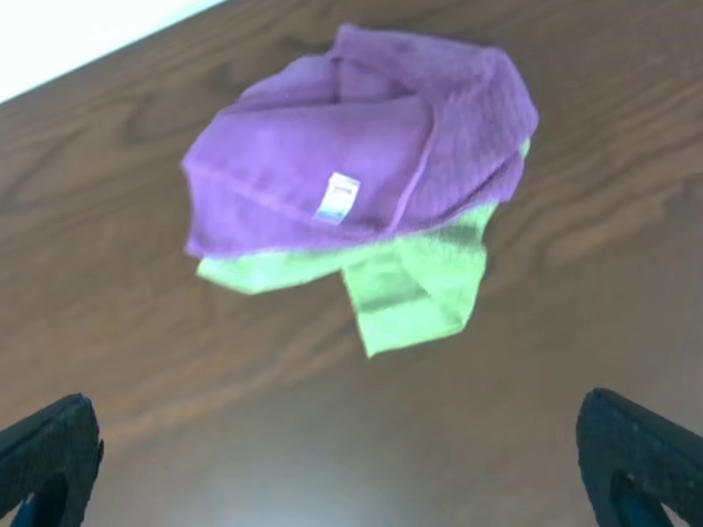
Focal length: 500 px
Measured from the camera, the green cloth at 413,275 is 362 mm away.
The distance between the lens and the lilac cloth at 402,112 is 338 mm.
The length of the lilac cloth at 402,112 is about 263 mm.
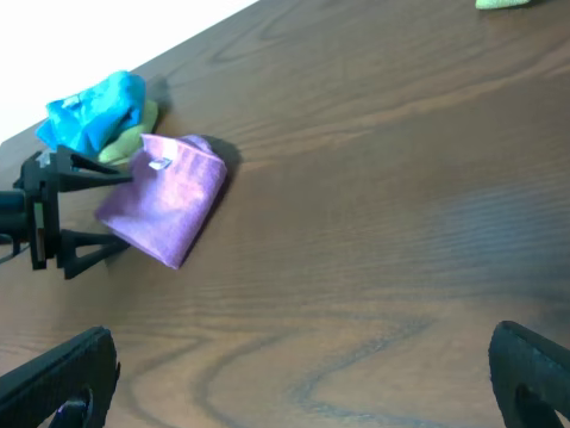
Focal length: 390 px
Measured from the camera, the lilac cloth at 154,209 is 424 mm away.
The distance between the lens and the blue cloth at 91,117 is 548 mm.
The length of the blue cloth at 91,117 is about 161 mm.
